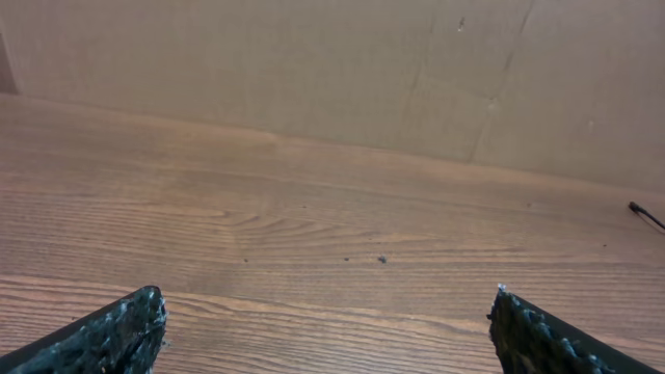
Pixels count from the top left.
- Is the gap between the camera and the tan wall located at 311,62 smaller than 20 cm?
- Nope.
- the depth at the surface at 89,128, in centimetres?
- 51.9 cm.
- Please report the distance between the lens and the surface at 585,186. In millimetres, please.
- 638 mm.
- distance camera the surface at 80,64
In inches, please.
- 22.1 in.
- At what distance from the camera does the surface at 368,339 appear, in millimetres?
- 282 mm.
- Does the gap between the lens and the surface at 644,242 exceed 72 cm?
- Nope.
